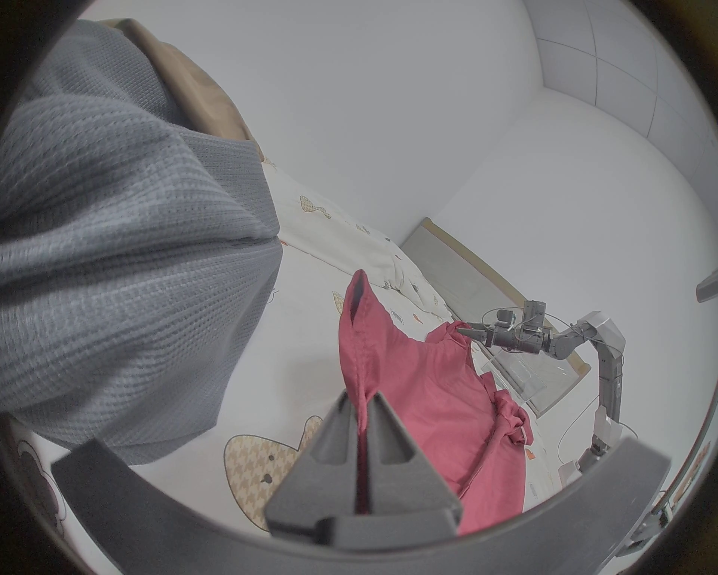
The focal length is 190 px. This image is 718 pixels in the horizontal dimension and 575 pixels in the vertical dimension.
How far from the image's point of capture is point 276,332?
0.177 m

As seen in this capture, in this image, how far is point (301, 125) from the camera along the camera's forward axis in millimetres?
591

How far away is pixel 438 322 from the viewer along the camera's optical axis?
736 millimetres

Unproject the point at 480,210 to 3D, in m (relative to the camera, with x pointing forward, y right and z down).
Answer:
(1.281, 0.940, -0.595)

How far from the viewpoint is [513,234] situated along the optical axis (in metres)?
1.101

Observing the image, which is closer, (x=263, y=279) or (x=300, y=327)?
(x=263, y=279)

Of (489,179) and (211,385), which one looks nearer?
(211,385)

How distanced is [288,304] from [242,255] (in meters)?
0.161

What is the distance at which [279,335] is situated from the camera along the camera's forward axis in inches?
6.99

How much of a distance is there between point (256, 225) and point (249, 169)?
37 millimetres

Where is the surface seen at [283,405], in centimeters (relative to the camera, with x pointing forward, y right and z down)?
(12.4, -5.6, 8.7)

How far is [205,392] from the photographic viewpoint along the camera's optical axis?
81 mm

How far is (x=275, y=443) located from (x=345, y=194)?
3.293ft

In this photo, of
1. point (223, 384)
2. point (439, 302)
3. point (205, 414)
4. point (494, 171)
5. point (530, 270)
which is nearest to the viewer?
point (205, 414)

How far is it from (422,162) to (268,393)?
1322 mm

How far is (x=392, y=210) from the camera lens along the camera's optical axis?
3.885 feet

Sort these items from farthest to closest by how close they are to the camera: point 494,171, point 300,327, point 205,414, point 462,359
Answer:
1. point 494,171
2. point 462,359
3. point 300,327
4. point 205,414

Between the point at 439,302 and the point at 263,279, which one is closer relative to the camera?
the point at 263,279

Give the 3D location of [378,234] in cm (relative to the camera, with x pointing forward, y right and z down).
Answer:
(112.7, 11.7, -31.9)

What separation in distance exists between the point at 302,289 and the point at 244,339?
0.507 feet

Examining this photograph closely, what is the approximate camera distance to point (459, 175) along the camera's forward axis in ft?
4.192

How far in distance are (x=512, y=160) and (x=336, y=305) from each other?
1.874 m

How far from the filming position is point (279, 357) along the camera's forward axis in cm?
15.8
